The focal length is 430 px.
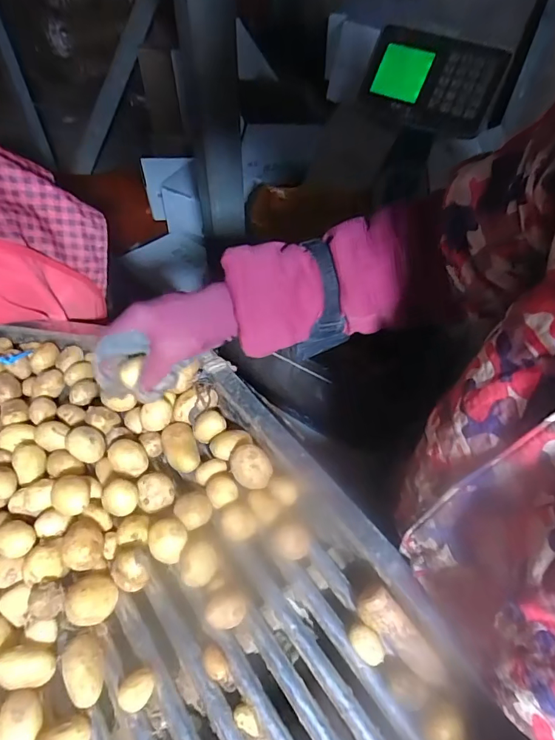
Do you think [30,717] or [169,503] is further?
[169,503]

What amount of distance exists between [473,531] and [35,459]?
1.539 feet

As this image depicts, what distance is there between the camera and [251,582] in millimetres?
450

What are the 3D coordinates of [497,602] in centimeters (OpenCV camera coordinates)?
(12.3, 13.1, 24.3)

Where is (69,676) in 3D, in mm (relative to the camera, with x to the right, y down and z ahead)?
(-176, 259, 367)

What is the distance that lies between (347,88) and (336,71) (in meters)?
0.072

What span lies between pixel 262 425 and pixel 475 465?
289 millimetres

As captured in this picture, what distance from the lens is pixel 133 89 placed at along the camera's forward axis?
2.027 meters

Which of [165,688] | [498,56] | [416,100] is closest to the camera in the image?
[165,688]

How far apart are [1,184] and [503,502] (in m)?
0.673

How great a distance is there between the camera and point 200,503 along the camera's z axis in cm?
47.1

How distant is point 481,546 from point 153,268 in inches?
54.36

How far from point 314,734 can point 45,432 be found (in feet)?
1.345

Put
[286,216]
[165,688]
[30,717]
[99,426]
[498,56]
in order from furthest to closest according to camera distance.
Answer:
[286,216] > [498,56] > [99,426] > [165,688] > [30,717]

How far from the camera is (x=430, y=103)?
2.412 ft

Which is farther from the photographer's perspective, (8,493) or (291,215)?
(291,215)

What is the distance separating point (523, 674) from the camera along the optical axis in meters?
0.222

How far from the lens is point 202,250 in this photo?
156.5 cm

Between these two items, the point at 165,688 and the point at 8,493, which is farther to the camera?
the point at 8,493

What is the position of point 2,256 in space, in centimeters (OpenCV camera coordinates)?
(-34.4, -14.1, 54.2)

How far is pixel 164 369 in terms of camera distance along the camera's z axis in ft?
1.282

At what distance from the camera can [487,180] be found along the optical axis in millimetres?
307

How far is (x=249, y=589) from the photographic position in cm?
44.4
